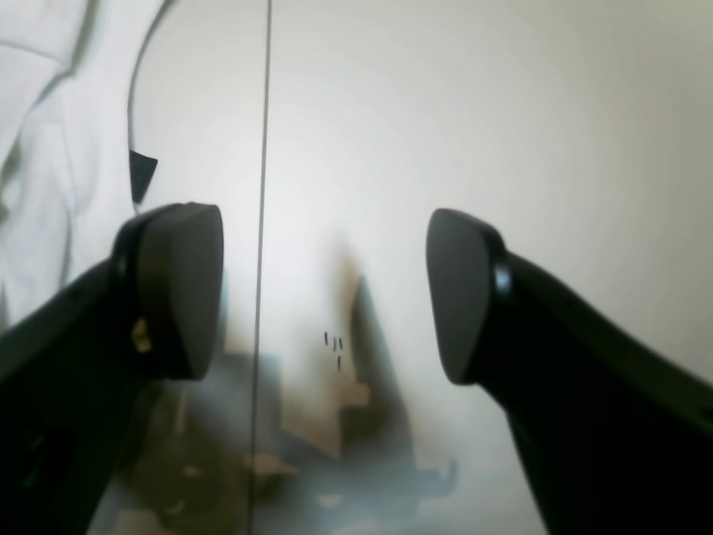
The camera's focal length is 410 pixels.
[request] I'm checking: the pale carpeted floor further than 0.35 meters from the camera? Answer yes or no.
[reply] no pale carpeted floor visible
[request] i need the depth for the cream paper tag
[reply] cream paper tag not found
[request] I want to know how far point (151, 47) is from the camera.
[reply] 0.154 meters
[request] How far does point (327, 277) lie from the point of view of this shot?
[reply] 0.182 meters
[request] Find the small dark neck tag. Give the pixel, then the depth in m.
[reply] (141, 176), 0.156 meters
